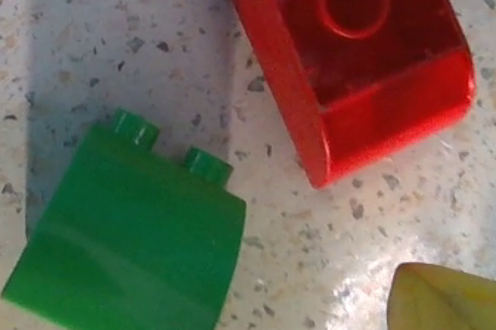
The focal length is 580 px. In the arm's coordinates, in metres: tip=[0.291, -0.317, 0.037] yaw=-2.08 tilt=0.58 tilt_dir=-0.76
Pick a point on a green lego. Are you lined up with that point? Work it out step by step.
Green lego: at (126, 252)
Going straight down, the gripper lands at: (177, 293)
Error right in the image ≈ -0.009 m
Error up in the image ≈ 0.008 m
Image right, in the arm's axes = (cos(yaw), sin(yaw)) = (cos(-2.08), sin(-2.08)) = (-0.487, -0.873)
Image up, in the arm's axes = (-sin(yaw), cos(yaw)) = (0.873, -0.487)
Move = error right × image right + error up × image up = -0.009 × (-0.487, -0.873) + 0.008 × (0.873, -0.487) = (0.011, 0.004) m
Target = tip + move = (0.291, -0.317) + (0.011, 0.004) = (0.302, -0.313) m
Distance to move = √(0.011² + 0.004²) = 0.012 m
Lined up (within 0.02 m)? 0.012 < 0.02, so yes
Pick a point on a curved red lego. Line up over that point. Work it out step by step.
Curved red lego: at (335, 11)
Going straight down, the gripper lands at: (177, 293)
Error right in the image ≈ 0.029 m
Error up in the image ≈ 0.047 m
Image right, in the arm's axes = (cos(yaw), sin(yaw)) = (cos(-2.08), sin(-2.08)) = (-0.487, -0.873)
Image up, in the arm's axes = (-sin(yaw), cos(yaw)) = (0.873, -0.487)
Move = error right × image right + error up × image up = 0.029 × (-0.487, -0.873) + 0.047 × (0.873, -0.487) = (0.027, -0.048) m
Target = tip + move = (0.291, -0.317) + (0.027, -0.048) = (0.318, -0.365) m
Distance to move = √(0.027² + (-0.048)²) = 0.055 m
Lined up to begin with (within 0.02 m)? 0.055 ≥ 0.02, so no
